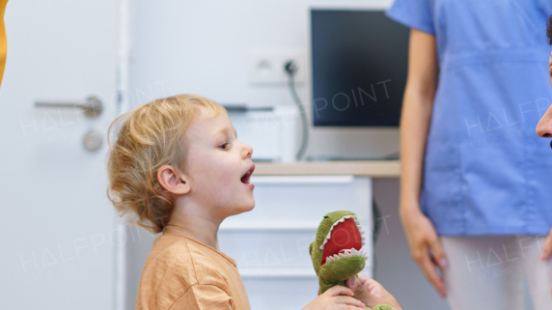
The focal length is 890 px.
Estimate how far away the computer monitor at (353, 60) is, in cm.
251.2
